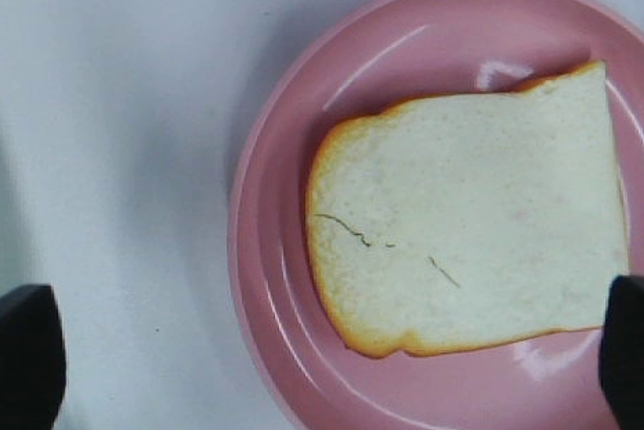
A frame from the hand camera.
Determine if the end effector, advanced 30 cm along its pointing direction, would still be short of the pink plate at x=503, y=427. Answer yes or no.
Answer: No
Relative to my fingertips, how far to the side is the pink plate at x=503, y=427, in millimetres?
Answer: 74 mm right
